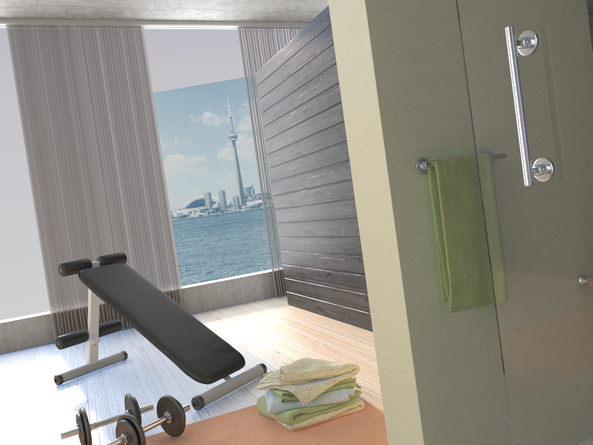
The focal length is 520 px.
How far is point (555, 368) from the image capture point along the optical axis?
1.02 metres

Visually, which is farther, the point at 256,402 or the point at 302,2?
the point at 302,2

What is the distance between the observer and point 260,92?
4.65 m

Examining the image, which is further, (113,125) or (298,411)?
(113,125)

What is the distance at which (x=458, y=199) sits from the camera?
4.68 ft

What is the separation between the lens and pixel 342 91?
1.58 meters

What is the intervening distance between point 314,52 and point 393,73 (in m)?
2.30

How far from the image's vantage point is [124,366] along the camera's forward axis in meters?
3.40

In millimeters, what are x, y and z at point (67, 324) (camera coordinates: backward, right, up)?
(-4457, -1983, -879)

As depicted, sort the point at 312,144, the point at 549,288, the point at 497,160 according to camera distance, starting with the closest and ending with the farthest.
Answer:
the point at 549,288 → the point at 497,160 → the point at 312,144

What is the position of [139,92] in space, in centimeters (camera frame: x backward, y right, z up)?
(-473, -144, 119)

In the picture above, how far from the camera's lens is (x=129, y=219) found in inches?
184

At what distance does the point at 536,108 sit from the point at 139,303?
8.07ft

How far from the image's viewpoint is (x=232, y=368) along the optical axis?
105 inches

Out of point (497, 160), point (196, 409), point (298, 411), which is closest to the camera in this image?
point (497, 160)

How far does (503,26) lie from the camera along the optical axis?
3.35ft

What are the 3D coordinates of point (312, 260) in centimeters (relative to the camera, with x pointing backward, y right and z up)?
(-412, 13, -31)

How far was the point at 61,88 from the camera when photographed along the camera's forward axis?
4489 mm

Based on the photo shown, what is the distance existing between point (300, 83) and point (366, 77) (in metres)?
2.51

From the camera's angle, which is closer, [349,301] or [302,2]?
[349,301]

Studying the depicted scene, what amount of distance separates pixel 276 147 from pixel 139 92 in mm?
1397

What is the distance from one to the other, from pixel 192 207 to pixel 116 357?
105ft

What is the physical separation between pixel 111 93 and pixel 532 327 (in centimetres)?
441
